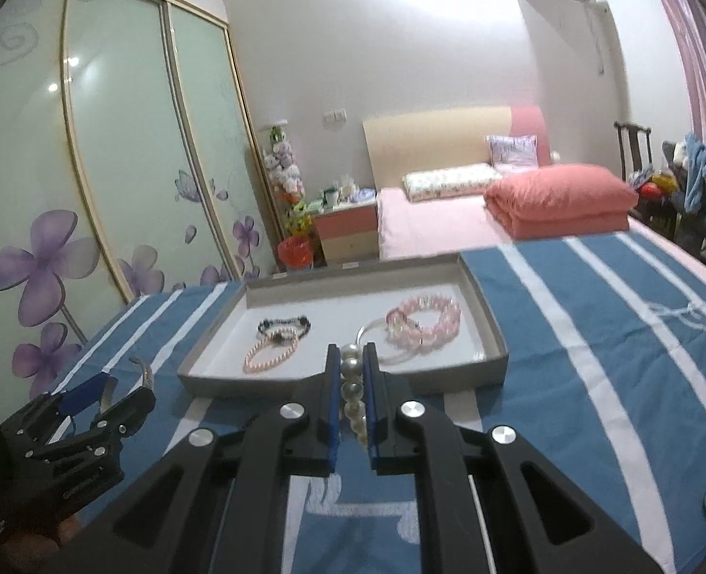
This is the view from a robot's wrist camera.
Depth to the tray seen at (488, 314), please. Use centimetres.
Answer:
26.3 centimeters
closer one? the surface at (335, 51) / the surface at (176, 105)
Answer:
the surface at (176, 105)
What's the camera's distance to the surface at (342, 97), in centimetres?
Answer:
189.9 centimeters
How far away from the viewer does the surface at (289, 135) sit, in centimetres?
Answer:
206.6 centimeters
